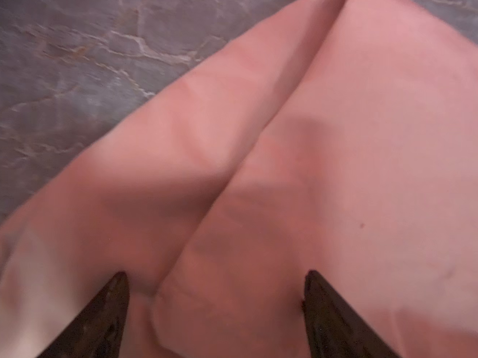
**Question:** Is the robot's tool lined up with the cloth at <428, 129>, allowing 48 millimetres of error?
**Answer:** No

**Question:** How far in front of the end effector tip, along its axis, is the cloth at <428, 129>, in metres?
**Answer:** About 0.041 metres, forward only.

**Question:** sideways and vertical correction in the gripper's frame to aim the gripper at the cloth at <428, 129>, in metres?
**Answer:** Go 0.100 metres to the right and 0.045 metres up.

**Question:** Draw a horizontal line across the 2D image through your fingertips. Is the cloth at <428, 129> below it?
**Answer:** No.

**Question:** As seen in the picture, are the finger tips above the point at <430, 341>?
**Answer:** Yes.

